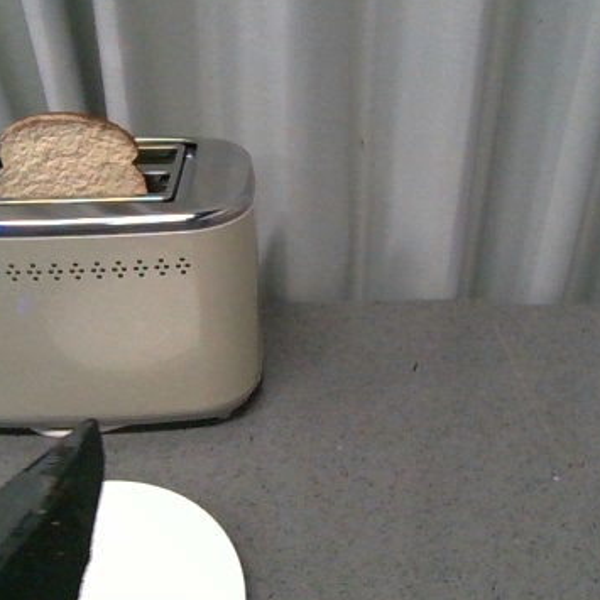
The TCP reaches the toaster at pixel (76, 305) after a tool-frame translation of 6.0 in left, 6.4 in down and 11.9 in forward.
